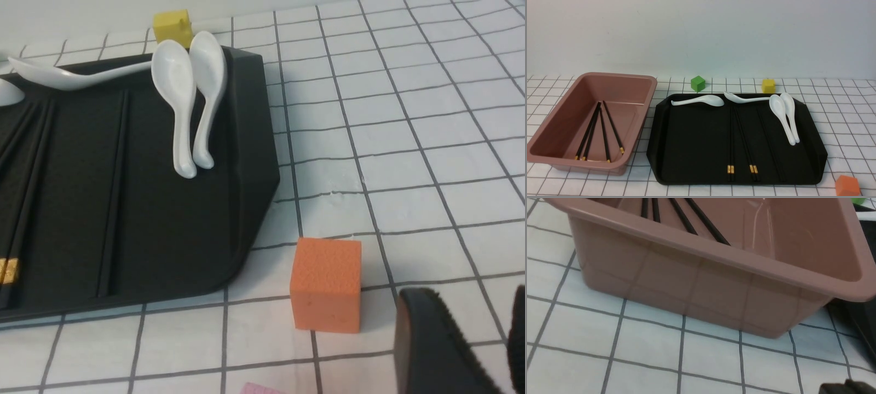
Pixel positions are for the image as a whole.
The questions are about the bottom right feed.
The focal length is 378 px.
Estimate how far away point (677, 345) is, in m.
0.278
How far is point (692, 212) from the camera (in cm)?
41.0
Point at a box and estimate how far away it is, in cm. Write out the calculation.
Pixel: (696, 275)
Edge pixels: (576, 249), (870, 249)
Apparent size = 870 − 576 = 294 px
Actual size ≈ 20.7 cm
Distance from the camera = focal length × actual size / apparent size = 378 × 20.7 / 294 = 26.6 cm
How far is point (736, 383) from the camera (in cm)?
27.0
